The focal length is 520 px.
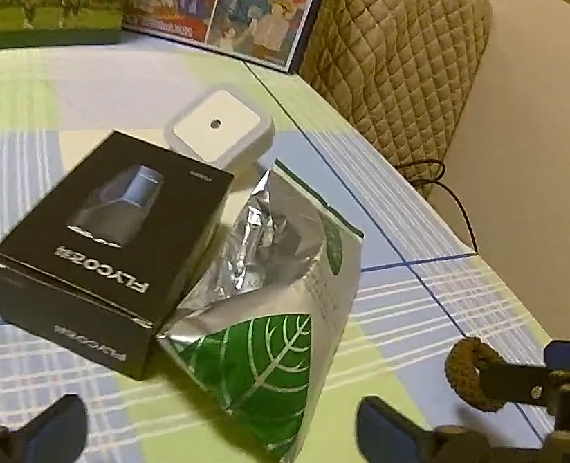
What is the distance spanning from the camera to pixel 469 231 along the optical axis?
96.5cm

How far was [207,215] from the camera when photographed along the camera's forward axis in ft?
0.86

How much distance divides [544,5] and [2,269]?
0.92 metres

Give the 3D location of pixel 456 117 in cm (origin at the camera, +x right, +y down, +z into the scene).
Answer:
(33.2, -22.0, 94.2)

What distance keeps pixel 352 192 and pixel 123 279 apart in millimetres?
252

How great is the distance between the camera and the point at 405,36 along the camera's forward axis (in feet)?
2.51

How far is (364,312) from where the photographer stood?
1.024 feet

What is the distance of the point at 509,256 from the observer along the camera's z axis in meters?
0.90

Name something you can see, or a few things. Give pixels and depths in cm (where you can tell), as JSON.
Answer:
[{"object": "black box", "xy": [113, 248], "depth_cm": 22.0}, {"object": "small white cube", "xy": [221, 126], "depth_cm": 35.2}, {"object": "brown hair tie", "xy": [470, 376]}]

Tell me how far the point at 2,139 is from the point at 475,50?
2.680 feet

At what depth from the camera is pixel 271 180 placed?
32.5cm

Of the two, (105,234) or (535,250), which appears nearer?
(105,234)

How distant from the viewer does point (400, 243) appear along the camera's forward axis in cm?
38.9

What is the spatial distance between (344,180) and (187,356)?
265mm

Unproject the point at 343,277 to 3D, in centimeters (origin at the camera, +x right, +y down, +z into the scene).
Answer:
(3.2, 2.5, 28.4)

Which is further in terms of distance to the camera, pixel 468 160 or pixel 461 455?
pixel 468 160

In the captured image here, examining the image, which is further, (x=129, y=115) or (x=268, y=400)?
(x=129, y=115)

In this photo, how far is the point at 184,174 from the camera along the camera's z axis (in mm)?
282
